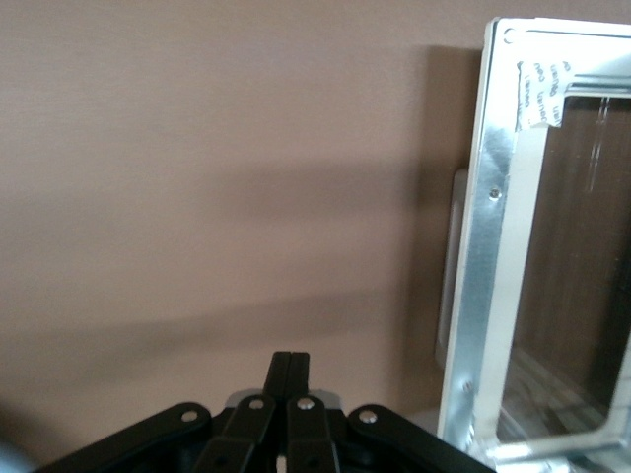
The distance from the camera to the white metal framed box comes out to 11.5 inches.
